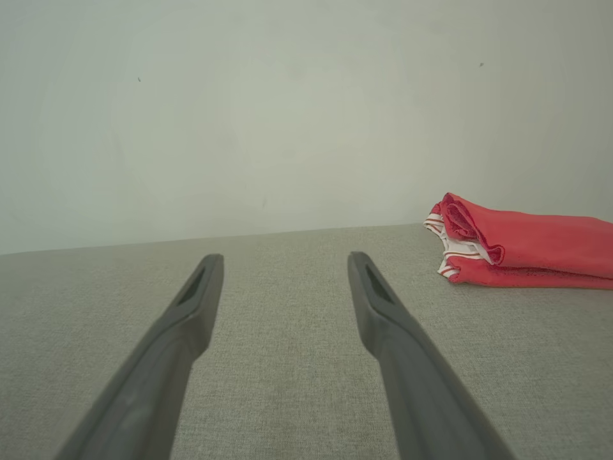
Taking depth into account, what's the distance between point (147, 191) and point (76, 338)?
About 42.2 centimetres
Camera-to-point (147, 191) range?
About 63.5 centimetres
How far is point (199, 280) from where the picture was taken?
About 9.4 centimetres
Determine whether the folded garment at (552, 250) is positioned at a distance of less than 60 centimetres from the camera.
Yes
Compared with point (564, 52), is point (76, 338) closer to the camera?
Yes
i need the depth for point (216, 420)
About 19.4 centimetres
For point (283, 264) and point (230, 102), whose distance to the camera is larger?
Point (230, 102)
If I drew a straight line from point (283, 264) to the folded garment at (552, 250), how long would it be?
About 26.9 centimetres
